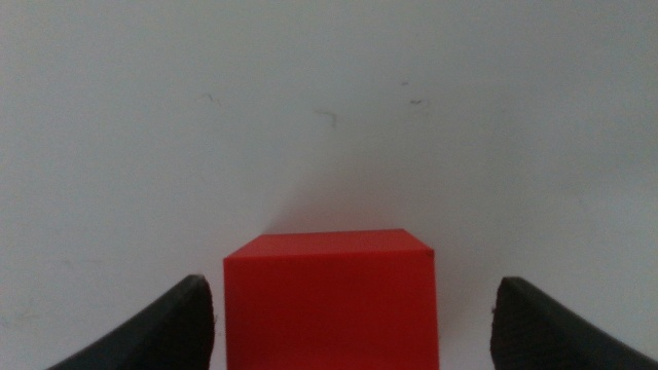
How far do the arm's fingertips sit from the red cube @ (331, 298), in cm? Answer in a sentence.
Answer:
Distance is 0.9 cm.
